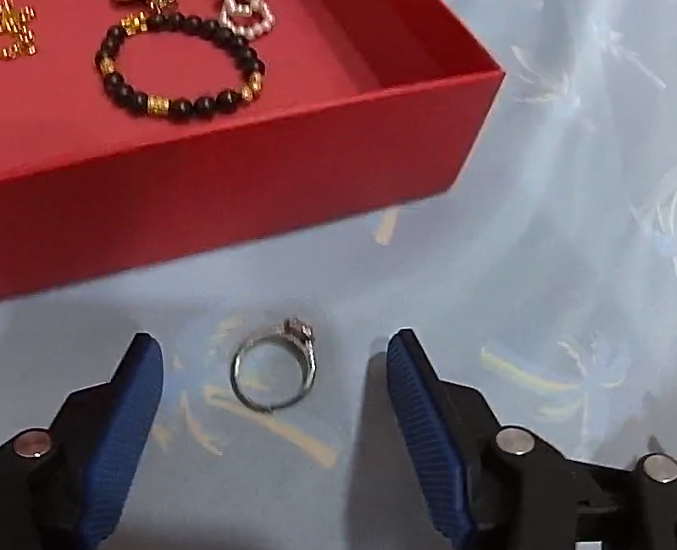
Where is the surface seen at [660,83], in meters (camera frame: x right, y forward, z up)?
(0.177, 0.227, 0.094)

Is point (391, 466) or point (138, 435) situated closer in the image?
point (138, 435)

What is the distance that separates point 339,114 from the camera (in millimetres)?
111

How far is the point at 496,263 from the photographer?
0.154 meters

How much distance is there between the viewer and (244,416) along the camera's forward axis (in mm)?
121

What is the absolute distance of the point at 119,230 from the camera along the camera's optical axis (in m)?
0.116

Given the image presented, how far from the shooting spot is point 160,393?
0.117 m

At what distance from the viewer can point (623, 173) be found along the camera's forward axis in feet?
0.603

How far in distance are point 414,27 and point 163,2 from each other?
4.39 inches

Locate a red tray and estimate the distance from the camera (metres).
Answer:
(117, 240), 0.119 metres

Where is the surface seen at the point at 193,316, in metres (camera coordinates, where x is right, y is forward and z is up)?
(-0.037, 0.131, -0.011)

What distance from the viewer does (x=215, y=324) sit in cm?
13.2

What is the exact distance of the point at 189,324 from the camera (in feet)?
0.428

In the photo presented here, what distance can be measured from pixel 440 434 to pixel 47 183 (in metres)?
0.089

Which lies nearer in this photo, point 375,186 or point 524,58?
point 375,186

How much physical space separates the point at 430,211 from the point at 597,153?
8.4cm

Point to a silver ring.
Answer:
(274, 374)

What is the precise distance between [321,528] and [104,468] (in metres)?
0.055
